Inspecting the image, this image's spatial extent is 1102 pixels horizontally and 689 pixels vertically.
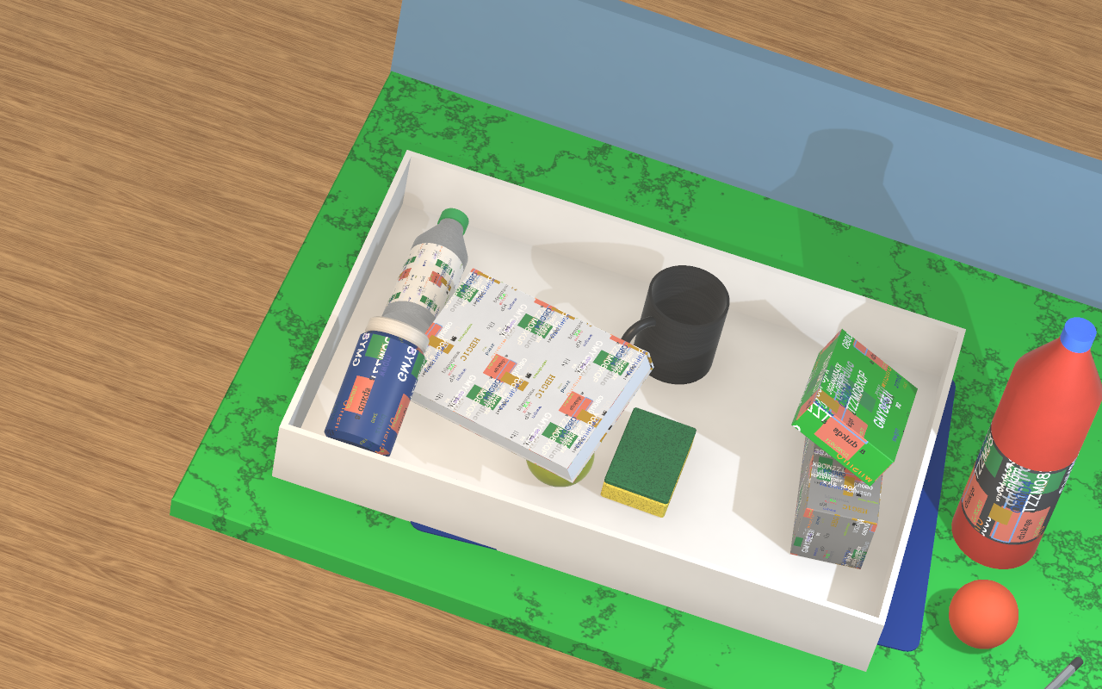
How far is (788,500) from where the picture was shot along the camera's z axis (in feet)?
10.789

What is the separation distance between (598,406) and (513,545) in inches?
6.13

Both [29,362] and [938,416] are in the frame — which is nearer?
[938,416]

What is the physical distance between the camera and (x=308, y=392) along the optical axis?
322.6 cm

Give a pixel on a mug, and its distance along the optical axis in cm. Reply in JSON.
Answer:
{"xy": [681, 323], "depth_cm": 330.0}

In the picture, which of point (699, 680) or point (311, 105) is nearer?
point (699, 680)

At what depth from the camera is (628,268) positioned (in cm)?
344.3

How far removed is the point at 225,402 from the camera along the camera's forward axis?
3261 millimetres

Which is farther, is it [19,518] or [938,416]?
[19,518]

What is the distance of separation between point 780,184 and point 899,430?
46.4 cm

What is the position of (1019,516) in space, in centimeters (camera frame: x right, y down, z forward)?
(45.3, 16.6, 321.4)

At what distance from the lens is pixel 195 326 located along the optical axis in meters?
4.298

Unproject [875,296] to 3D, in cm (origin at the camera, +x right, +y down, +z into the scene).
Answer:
(34.0, -5.0, 349.3)

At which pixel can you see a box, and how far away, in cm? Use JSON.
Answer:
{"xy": [855, 407], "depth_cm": 320.8}

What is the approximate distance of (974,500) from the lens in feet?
10.625

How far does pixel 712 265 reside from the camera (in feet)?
11.175

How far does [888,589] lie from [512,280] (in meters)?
0.543

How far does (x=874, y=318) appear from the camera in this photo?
3395mm

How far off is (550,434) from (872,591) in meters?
0.352
